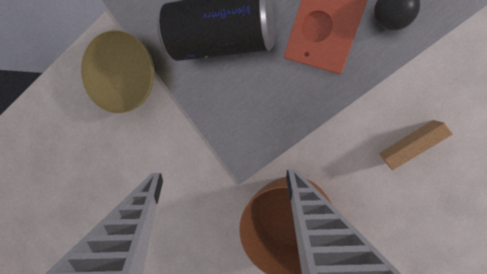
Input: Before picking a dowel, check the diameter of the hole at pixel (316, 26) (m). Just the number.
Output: 0.035
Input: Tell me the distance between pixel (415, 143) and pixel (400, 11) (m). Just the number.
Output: 0.132
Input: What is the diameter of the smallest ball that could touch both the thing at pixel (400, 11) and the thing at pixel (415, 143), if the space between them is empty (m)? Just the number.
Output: 0.104
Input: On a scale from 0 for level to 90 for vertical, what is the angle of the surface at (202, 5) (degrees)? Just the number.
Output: 31
